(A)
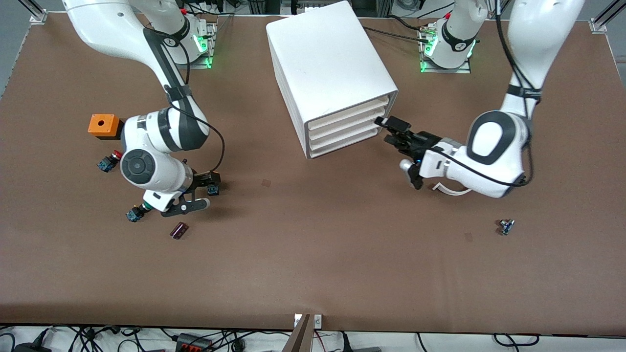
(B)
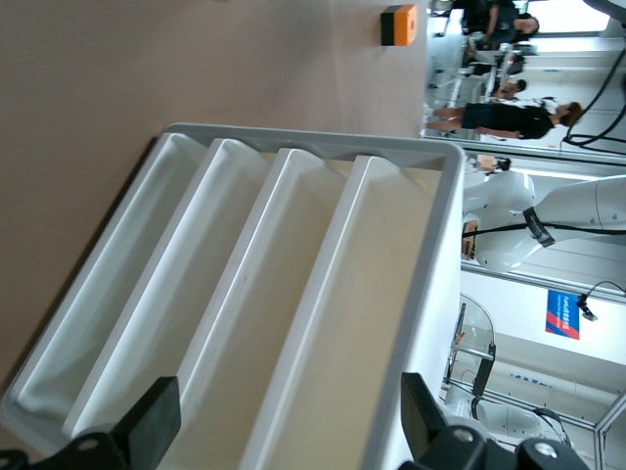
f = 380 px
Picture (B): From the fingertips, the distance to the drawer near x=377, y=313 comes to 11 cm.
